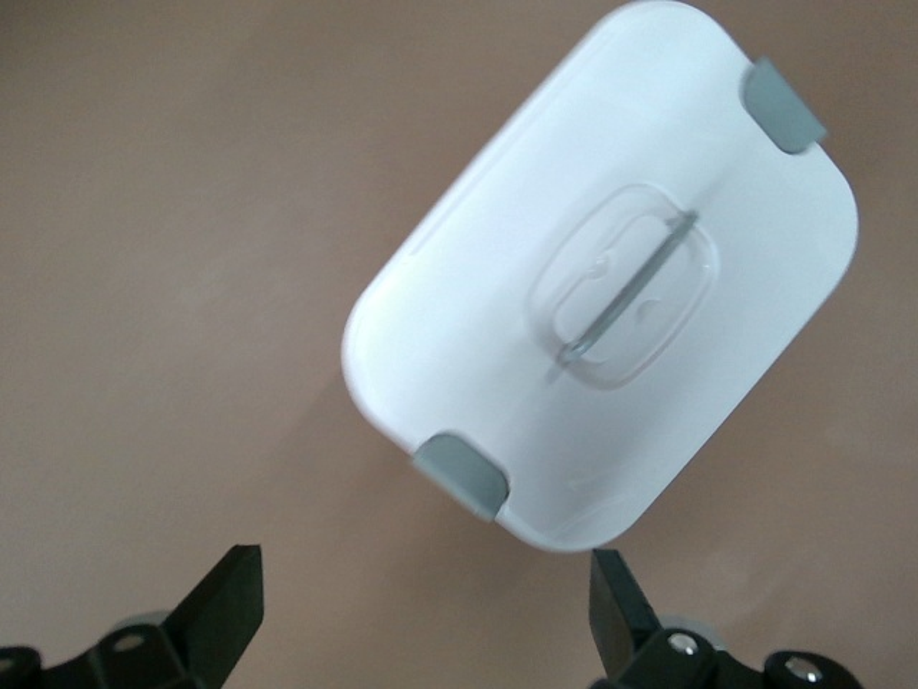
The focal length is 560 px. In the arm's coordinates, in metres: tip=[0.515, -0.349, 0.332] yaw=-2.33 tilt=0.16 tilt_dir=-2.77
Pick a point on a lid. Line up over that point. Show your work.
Lid: at (617, 269)
Going straight down, the gripper lands at: (403, 406)
Error right in the picture ≈ 0.139 m
Error up in the picture ≈ 0.081 m
Picture right, in the arm's axes = (cos(yaw), sin(yaw)) = (cos(-2.33), sin(-2.33)) = (-0.688, -0.725)
Picture up, in the arm's axes = (-sin(yaw), cos(yaw)) = (0.725, -0.688)
Move = error right × picture right + error up × picture up = 0.139 × (-0.688, -0.725) + 0.081 × (0.725, -0.688) = (-0.037, -0.157) m
New position = tip + move = (0.515, -0.349) + (-0.037, -0.157) = (0.478, -0.506) m
Distance to move = √((-0.037)² + (-0.157)²) = 0.161 m
Already lined up (within 0.02 m)? 0.161 ≥ 0.02, so no
